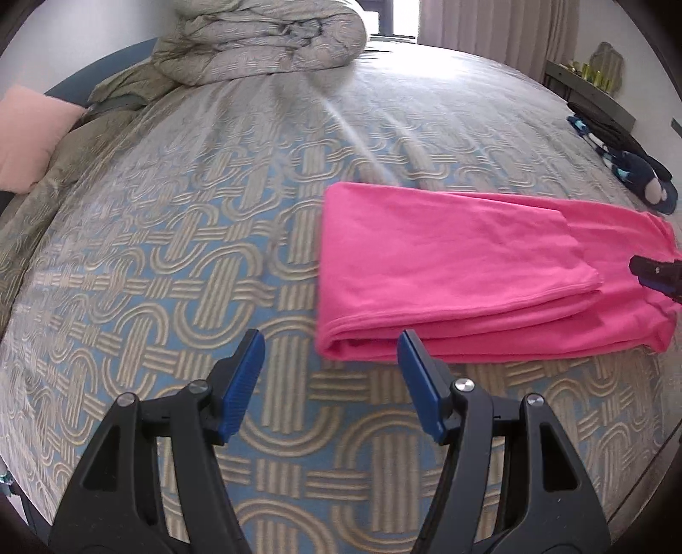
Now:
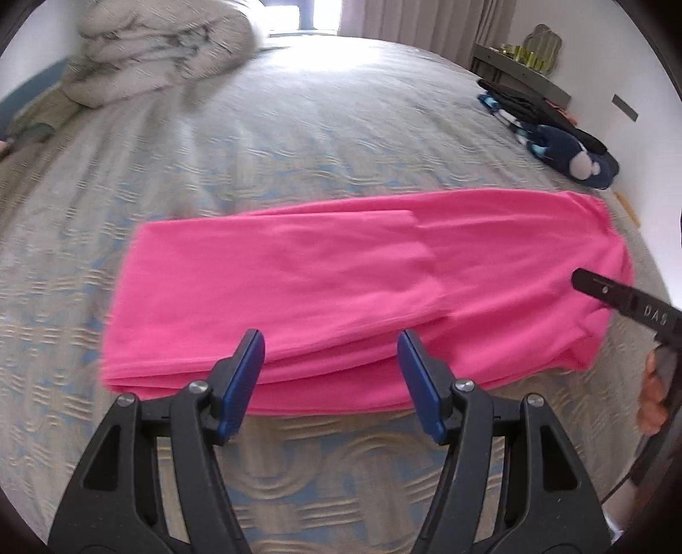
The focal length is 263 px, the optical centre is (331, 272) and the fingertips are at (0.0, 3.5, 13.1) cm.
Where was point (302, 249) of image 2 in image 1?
[501, 228]
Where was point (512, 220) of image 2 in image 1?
[615, 230]
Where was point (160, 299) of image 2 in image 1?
[389, 253]
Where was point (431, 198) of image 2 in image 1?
[568, 204]
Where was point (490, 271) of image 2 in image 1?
[609, 266]
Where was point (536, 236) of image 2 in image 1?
[630, 245]
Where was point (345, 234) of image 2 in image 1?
[526, 221]
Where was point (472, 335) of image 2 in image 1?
[608, 308]
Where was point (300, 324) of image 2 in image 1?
[516, 284]
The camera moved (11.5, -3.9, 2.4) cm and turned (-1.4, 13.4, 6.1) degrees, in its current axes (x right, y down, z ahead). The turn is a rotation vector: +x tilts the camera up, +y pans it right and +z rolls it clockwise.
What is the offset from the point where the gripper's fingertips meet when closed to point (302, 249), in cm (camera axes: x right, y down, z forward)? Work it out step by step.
Same point in image 1: (501, 228)
Lens distortion: too large to triangulate
Estimated depth ~ 19.3 cm
Right of the camera = (x - centre x) * depth / focal length = (302 - 331) * 19.3 / 263 = -2.1 cm
Down from the camera = (y - centre y) * depth / focal length = (249 - 272) * 19.3 / 263 = -1.7 cm
Offset = (right, down, depth) - fingertips = (-2.1, -1.7, 19.3) - (0.0, 3.5, 13.1) = (-2.1, -5.2, 6.2) cm
If I closed now, would that point be between the fingertips? no
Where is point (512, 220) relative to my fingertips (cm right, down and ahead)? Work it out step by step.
Same point in image 1: (615, 230)
Lens distortion: too large to triangulate
Estimated depth ~ 22.4 cm
Right of the camera ~ 19.0 cm
Down from the camera ~ -5.5 cm
Offset = (right, down, depth) - fingertips = (19.0, -5.5, 22.4) - (0.0, 3.5, 13.1) = (19.0, -9.0, 9.3) cm
If I closed now, would that point be between the fingertips? no
